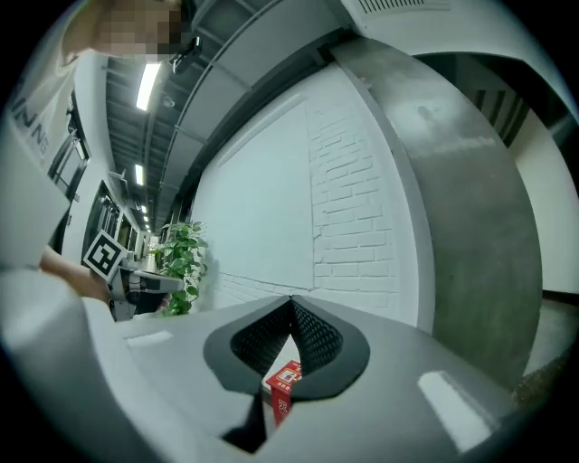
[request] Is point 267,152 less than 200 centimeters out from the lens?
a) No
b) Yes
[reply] b
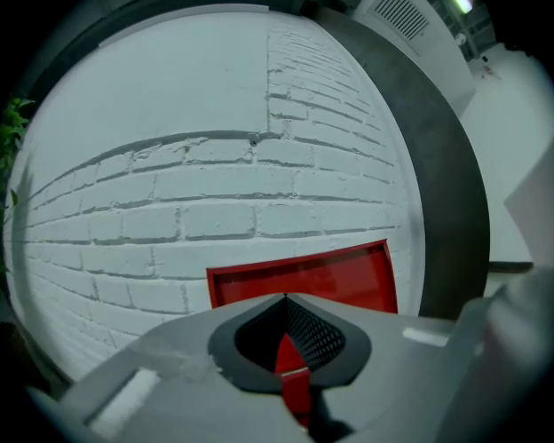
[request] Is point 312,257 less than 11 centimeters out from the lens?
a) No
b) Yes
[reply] a
